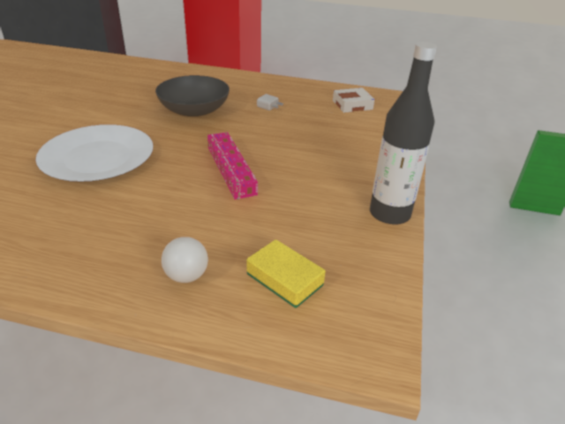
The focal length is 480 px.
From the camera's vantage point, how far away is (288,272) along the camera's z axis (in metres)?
0.691

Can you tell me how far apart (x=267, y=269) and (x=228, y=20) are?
236.8 centimetres

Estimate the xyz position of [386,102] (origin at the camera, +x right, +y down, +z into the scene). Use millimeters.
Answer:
(271, -285, 1249)

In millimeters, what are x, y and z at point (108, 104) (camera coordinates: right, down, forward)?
(-431, -265, 1182)

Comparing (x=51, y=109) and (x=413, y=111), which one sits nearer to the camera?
(x=413, y=111)

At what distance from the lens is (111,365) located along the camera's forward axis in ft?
4.689

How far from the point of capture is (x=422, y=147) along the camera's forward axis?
75.3 cm

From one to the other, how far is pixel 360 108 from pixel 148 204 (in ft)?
1.983

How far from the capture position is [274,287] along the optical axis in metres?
0.692

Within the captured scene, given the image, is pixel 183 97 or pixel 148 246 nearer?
pixel 148 246

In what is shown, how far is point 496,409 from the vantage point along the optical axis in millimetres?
1359

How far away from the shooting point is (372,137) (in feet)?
3.594

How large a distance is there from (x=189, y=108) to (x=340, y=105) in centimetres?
37.8

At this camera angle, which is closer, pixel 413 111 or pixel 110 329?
pixel 110 329

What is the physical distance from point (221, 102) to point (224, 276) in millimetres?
533

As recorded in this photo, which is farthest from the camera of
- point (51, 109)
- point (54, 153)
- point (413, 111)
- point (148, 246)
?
point (51, 109)

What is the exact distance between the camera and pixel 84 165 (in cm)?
95.0

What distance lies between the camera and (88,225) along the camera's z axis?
809mm

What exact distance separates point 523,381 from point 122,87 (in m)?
1.433

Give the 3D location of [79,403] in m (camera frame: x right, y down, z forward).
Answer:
(-0.565, 0.531, 1.329)

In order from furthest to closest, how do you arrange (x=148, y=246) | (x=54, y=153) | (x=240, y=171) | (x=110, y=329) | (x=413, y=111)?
1. (x=54, y=153)
2. (x=240, y=171)
3. (x=148, y=246)
4. (x=413, y=111)
5. (x=110, y=329)

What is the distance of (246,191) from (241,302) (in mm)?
258

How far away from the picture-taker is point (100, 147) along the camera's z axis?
1010 mm
